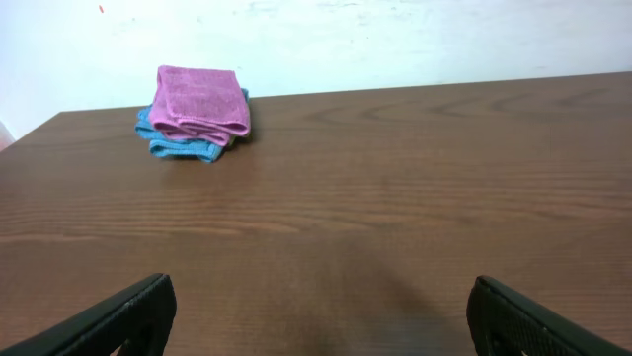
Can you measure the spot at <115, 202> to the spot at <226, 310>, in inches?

9.3 in

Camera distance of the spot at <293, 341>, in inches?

9.5 in

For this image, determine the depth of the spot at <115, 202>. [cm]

39.8 cm

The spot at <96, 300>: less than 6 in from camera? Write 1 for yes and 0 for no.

0

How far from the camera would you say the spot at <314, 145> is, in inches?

18.2 in

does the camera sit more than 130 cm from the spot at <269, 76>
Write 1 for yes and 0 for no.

0

